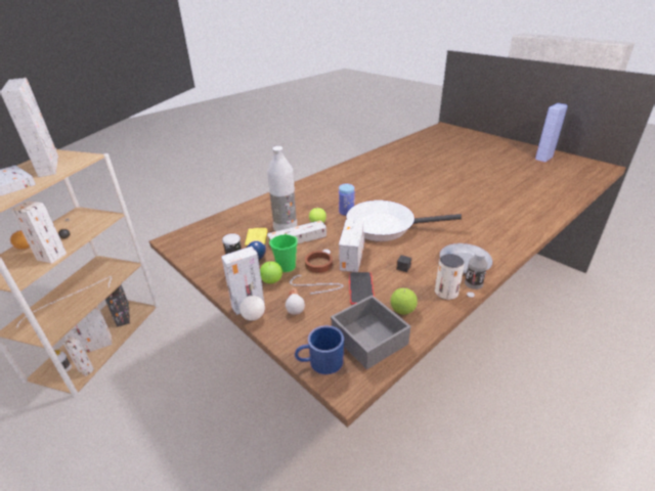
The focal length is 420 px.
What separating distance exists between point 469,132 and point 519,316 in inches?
41.75

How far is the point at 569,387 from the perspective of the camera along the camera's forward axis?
65.79 inches

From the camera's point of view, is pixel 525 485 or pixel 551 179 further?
pixel 551 179

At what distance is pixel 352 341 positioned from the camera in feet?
3.346

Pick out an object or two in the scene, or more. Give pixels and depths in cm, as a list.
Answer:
- ball (252,308): 112.1 cm
- box (351,246): 127.8 cm
- cup (285,255): 128.9 cm
- phone (360,286): 125.5 cm

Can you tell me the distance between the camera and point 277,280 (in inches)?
50.36

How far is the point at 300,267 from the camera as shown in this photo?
1.358 meters

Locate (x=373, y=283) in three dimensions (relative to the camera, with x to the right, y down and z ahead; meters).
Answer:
(0.140, 0.118, 1.279)

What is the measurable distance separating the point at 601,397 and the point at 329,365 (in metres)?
1.283

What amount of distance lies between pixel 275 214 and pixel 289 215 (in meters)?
0.048

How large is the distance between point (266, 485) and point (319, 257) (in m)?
0.778

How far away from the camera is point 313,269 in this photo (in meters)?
1.326

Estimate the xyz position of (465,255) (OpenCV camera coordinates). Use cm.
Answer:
(45.6, 3.2, 138.3)

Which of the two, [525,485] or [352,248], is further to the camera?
[525,485]

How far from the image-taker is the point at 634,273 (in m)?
2.255

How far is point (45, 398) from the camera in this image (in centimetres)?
169.4

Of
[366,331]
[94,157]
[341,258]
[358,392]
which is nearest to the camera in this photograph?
[358,392]

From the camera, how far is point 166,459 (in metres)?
1.468
